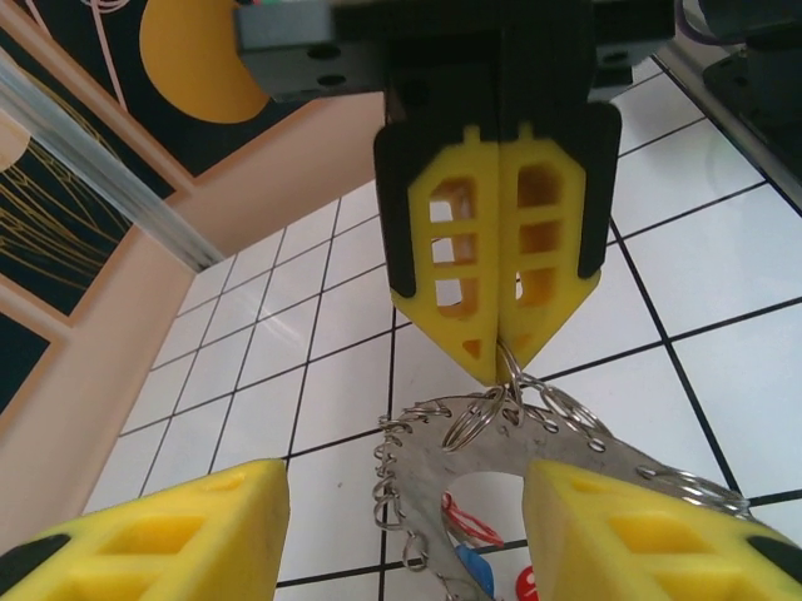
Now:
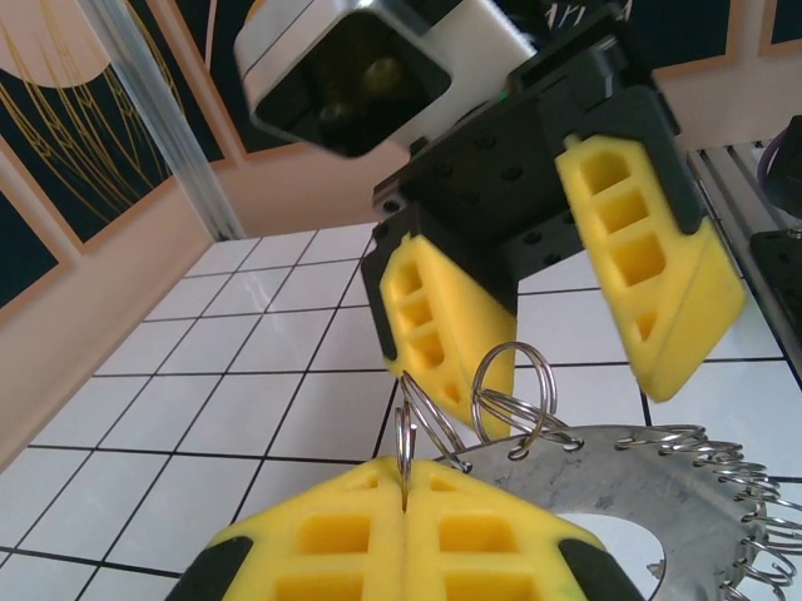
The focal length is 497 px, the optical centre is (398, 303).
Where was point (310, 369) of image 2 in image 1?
[310, 359]
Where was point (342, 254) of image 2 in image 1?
[314, 241]
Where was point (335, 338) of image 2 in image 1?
[326, 321]
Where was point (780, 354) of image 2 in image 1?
[762, 179]
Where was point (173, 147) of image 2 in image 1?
[123, 197]
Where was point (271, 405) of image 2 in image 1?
[283, 404]
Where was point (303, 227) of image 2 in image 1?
[272, 229]
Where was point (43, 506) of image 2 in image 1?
hidden
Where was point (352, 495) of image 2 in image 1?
on the gripper
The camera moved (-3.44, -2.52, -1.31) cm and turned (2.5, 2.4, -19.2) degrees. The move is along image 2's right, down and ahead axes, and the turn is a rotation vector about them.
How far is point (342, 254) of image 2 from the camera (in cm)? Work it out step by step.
Match in image 1: (314, 241)
Lens distortion: small
Without the rotation = (314, 241) rotated by (-2.5, -2.4, 19.2) degrees = (315, 235)
Parallax in x = 315 - 342 = -27 px
Pixels from centre = 315 - 398 = -83 px
Depth = (focal length × move right - pixels from centre × move ahead) / parallax = (497 × (-3.44) - (-83) × (-1.31)) / (-27) = (-1709.68 - 108.73) / (-27) = -1818.41 / (-27) = 67.3 cm
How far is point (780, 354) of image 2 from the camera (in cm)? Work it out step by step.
Match in image 1: (762, 179)
Lens distortion: small
Without the rotation = (762, 179) rotated by (-2.5, -2.4, 19.2) degrees = (746, 323)
Parallax in x = 746 - 780 = -34 px
Pixels from centre = 746 - 398 = 348 px
Depth = (focal length × move right - pixels from centre × move ahead) / parallax = (497 × (-3.44) - 348 × (-1.31)) / (-34) = (-1709.68 - (-455.88)) / (-34) = -1253.8 / (-34) = 36.9 cm
